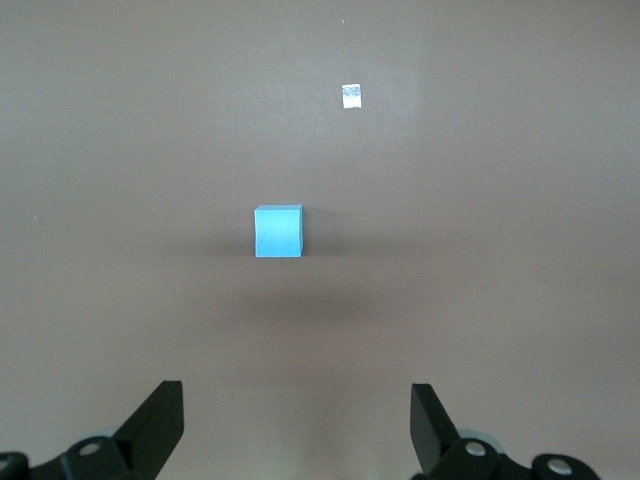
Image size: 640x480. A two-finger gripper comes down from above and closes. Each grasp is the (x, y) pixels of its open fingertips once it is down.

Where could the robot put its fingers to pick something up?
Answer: [[251, 230], [307, 229]]

